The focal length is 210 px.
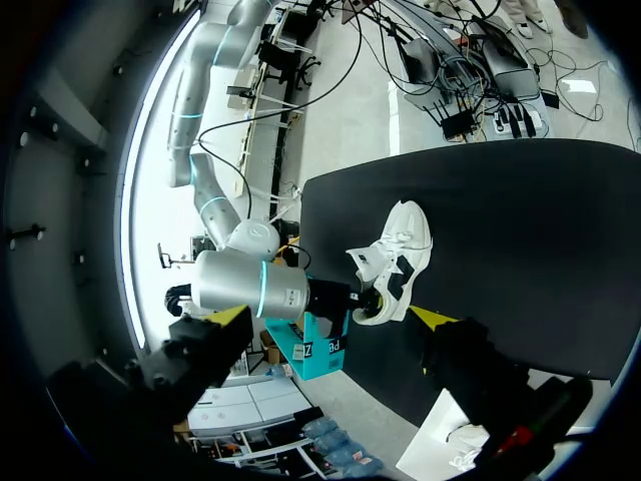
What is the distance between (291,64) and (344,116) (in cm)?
153.7

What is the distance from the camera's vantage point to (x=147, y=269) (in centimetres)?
235.6

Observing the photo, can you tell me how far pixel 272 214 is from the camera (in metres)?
3.424

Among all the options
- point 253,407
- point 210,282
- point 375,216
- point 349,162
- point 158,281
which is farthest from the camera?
point 158,281

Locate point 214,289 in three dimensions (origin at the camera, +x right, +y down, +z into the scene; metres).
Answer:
(-0.163, 0.079, 0.274)

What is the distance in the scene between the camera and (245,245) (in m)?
0.361

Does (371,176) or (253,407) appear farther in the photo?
(253,407)

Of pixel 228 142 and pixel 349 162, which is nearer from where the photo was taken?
pixel 349 162

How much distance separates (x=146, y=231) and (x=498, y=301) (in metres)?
3.647

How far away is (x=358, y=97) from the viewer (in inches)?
69.80

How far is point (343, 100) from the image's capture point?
6.506 feet

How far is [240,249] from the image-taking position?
354mm

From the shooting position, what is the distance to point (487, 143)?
0.284m

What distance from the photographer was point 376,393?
1.637 ft

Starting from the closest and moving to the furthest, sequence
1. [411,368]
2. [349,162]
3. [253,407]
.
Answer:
[411,368] < [349,162] < [253,407]

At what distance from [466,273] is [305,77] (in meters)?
3.734

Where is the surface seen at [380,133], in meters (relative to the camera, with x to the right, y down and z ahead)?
(0.451, -0.840, 1.560)

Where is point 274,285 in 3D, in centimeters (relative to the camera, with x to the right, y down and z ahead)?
(-7.8, 7.6, 31.4)

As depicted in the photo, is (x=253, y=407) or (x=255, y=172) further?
(x=255, y=172)

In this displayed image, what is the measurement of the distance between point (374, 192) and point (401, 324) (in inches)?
13.82

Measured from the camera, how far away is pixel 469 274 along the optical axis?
1.076 feet

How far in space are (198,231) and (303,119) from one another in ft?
7.555

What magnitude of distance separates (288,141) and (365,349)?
3.328m
